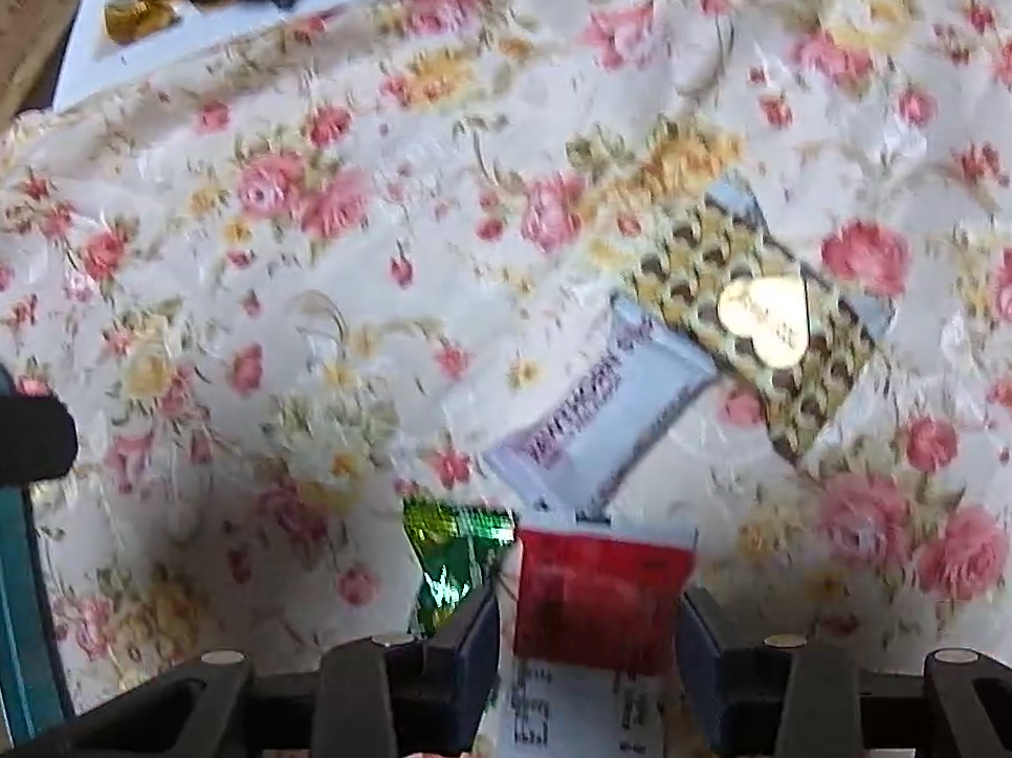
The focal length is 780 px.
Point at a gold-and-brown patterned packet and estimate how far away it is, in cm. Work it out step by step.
Position in the image: (765, 317)
Edge pixels: (659, 237), (848, 391)
Span in the image = √((848 - 659)² + (391 - 237)²) = 244 px
Actual span ≈ 6.8 cm
Depth = focal length × actual span / span in the image = 780 × 6.8 / 244 = 21.7 cm
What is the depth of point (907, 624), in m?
0.20
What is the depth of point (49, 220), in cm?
26.5
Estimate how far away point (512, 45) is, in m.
0.24
